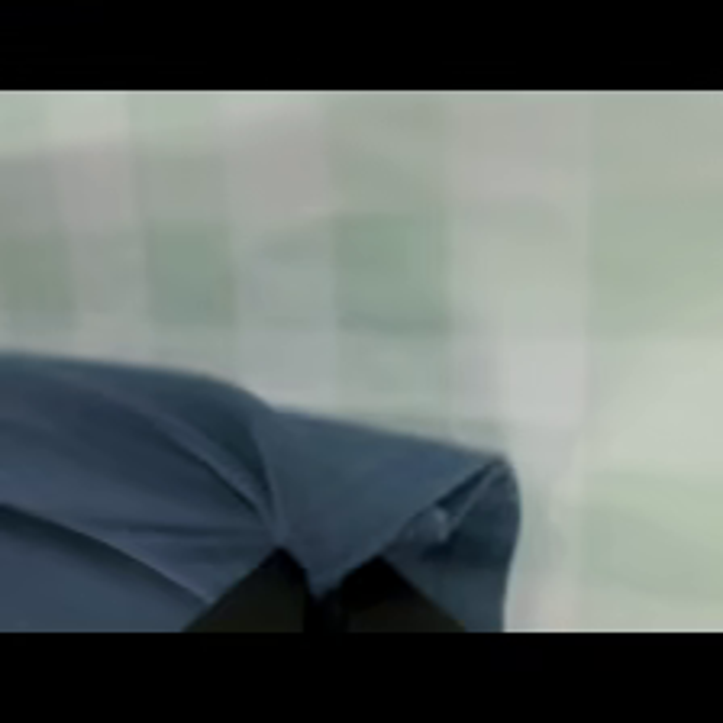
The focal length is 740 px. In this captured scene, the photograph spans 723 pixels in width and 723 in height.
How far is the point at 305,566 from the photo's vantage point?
0.166 meters

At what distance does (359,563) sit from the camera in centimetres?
16.6

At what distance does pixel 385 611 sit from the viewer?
13.9cm

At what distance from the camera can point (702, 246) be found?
201 millimetres
